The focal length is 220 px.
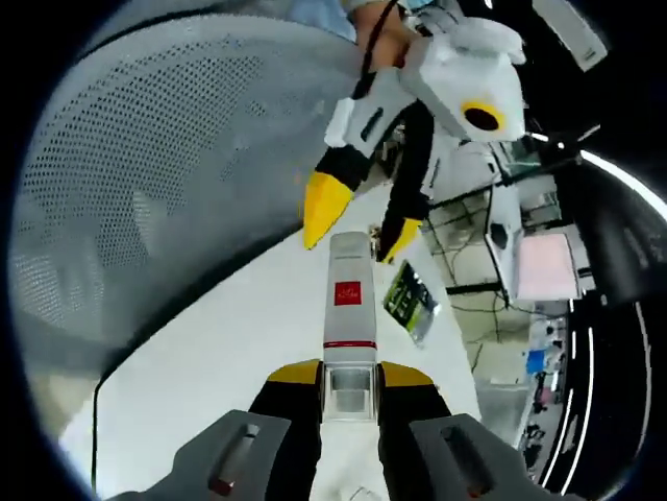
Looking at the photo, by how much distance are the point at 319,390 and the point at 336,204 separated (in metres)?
0.102

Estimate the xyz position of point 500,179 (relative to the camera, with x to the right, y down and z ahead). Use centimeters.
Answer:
(98.5, -53.7, 109.6)

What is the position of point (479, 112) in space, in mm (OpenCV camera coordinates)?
(77, -87, 88)

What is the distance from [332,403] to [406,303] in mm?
329

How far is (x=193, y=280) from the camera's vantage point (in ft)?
0.665

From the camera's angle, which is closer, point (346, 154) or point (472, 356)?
point (346, 154)

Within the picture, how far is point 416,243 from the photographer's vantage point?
0.451 m

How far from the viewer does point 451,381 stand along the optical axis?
1.635ft

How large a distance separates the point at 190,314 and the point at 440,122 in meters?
0.288

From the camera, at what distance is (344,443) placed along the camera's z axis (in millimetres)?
270

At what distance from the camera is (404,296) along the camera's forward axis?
39.4 centimetres

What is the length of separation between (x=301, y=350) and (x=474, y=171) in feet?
5.400

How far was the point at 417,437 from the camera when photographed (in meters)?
0.045

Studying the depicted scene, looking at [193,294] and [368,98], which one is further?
[193,294]

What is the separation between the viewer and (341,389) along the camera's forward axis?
3.63 inches

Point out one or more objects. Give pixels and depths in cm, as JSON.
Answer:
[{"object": "white bottle", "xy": [349, 304], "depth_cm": 11.9}]

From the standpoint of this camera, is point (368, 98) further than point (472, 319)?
No

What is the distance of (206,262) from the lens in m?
0.216
